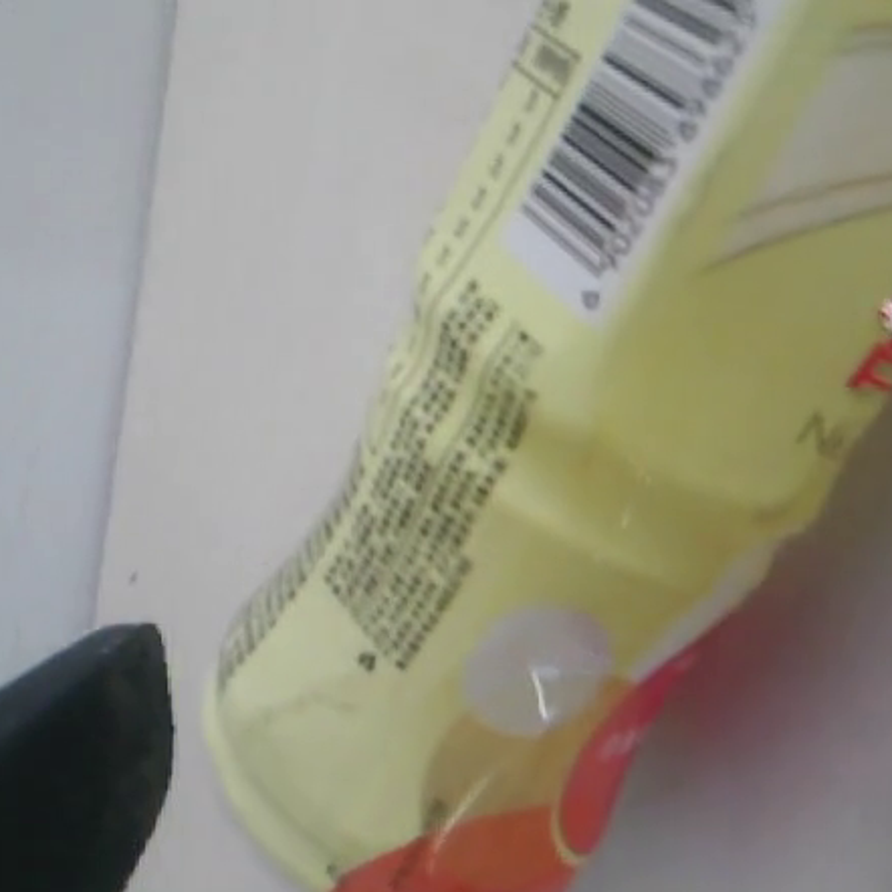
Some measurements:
Query: Give me the fingertip distance to the bottle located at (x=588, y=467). Measure in cm.
Result: 3.1 cm
